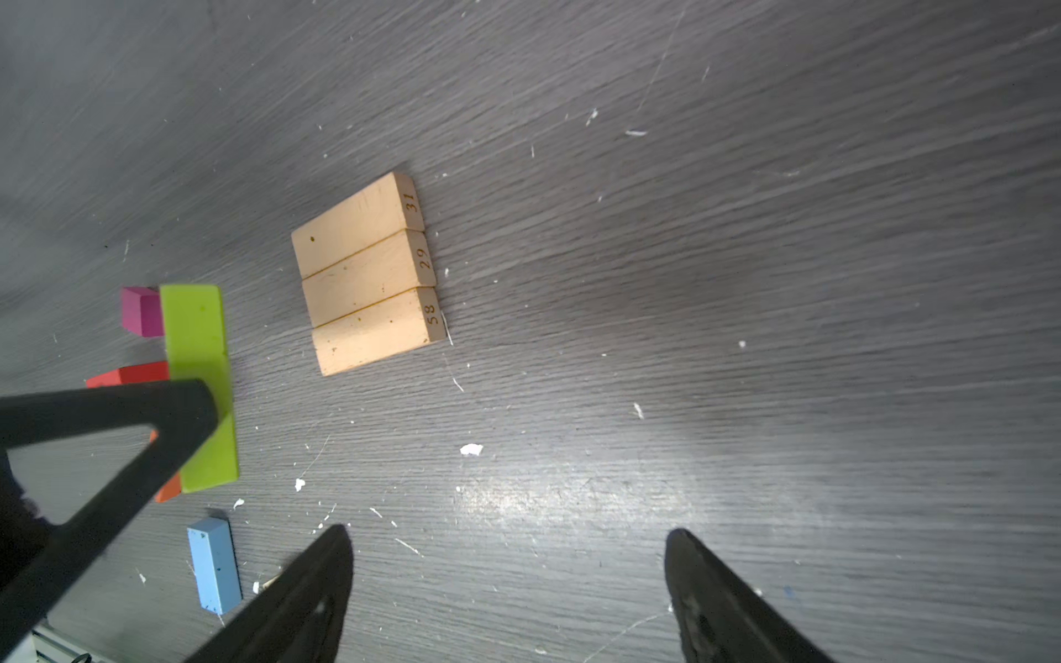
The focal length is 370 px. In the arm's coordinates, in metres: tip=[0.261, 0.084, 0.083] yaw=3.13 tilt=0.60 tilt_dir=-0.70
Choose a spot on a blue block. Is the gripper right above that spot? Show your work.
Blue block: at (208, 535)
Where the gripper would land: (584, 444)
Gap right in the picture ≈ -0.269 m
Gap up in the picture ≈ -0.103 m
Picture right, in the arm's axes = (cos(yaw), sin(yaw)) = (cos(3.13), sin(3.13)) = (-1.000, 0.012)
Picture up, in the arm's axes = (-sin(yaw), cos(yaw)) = (-0.012, -1.000)
Move = gap right × picture right + gap up × picture up = -0.269 × (-1.000, 0.012) + (-0.103) × (-0.012, -1.000) = (0.270, 0.100) m
New position = tip + move = (0.261, 0.084) + (0.270, 0.100) = (0.531, 0.184) m
Length of the move = √(0.270² + 0.100²) = 0.288 m
Lined up (within 0.02 m)? 0.288 ≥ 0.02, so no
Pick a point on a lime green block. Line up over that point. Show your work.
Lime green block: at (193, 319)
Where the gripper would land: (584, 444)
Gap right in the picture ≈ -0.094 m
Gap up in the picture ≈ 0.052 m
Picture right, in the arm's axes = (cos(yaw), sin(yaw)) = (cos(3.13), sin(3.13)) = (-1.000, 0.012)
Picture up, in the arm's axes = (-sin(yaw), cos(yaw)) = (-0.012, -1.000)
Move = gap right × picture right + gap up × picture up = -0.094 × (-1.000, 0.012) + 0.052 × (-0.012, -1.000) = (0.093, -0.053) m
New position = tip + move = (0.261, 0.084) + (0.093, -0.053) = (0.354, 0.031) m
Length of the move = √(0.093² + (-0.053)²) = 0.107 m
Already lined up (within 0.02 m)? 0.107 ≥ 0.02, so no
